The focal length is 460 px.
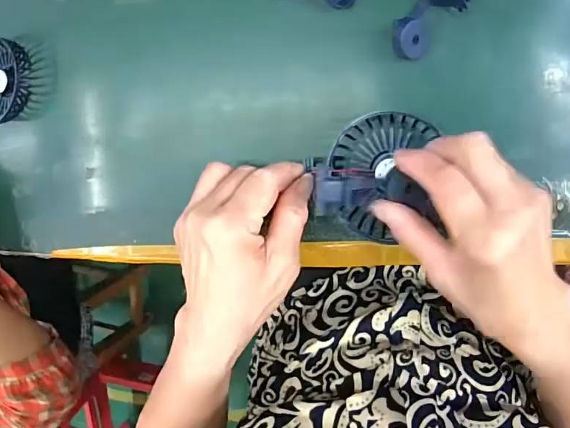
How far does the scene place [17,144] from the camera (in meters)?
0.40

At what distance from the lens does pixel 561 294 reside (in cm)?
23.4

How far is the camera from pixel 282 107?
1.101 ft

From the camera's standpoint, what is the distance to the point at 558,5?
0.871ft

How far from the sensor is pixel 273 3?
1.050 ft

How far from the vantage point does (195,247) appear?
0.28 meters

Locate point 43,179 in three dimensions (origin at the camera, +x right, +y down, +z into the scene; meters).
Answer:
(-0.234, -0.034, 0.396)

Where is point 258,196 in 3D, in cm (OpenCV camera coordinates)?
(-1.6, -1.1, 27.6)

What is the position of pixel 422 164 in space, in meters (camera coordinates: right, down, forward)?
(0.078, -0.028, 0.249)

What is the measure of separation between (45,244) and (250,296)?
0.26 m

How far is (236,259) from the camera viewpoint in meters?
0.27

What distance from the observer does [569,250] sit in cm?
30.1

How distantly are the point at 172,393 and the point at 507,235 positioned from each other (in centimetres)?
25.2

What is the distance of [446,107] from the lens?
12.05 inches

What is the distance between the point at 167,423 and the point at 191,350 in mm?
84
